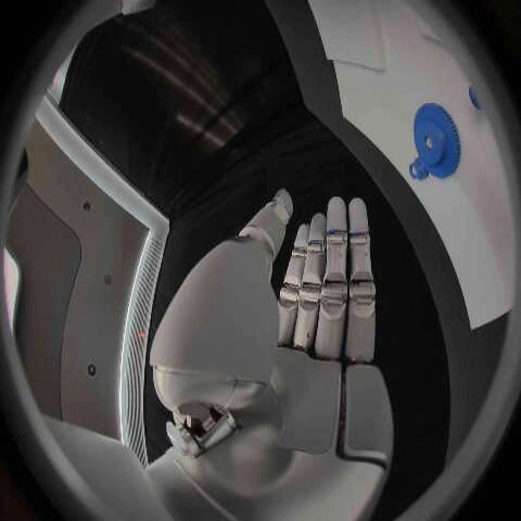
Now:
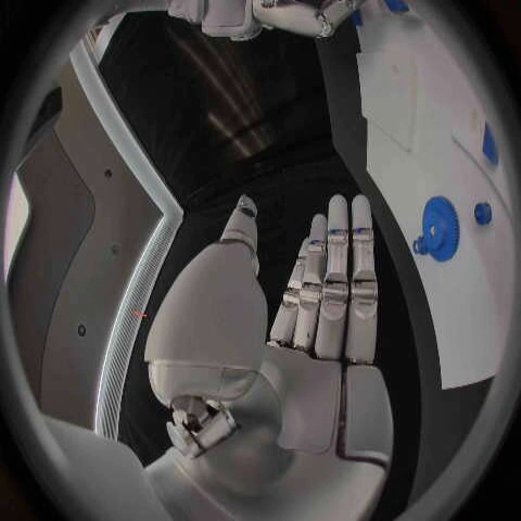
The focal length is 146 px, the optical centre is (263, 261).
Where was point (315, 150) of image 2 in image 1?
[289, 121]
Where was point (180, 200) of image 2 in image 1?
[163, 209]
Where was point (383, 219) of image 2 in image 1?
[371, 161]
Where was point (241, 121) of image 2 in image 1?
[209, 111]
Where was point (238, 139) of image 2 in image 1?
[209, 131]
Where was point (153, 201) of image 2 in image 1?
[136, 219]
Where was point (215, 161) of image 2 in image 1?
[190, 160]
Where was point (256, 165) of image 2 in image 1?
[232, 152]
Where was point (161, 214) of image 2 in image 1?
[146, 229]
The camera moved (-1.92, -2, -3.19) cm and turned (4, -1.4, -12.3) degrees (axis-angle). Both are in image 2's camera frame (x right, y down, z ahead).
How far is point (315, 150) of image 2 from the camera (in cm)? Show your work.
Match in image 1: (289, 121)
Lens distortion: too large to triangulate
Depth by eye ≈ 99.7 cm
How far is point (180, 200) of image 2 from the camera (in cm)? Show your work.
Match in image 1: (163, 209)
Lens distortion: too large to triangulate
Depth by eye ≈ 159.6 cm
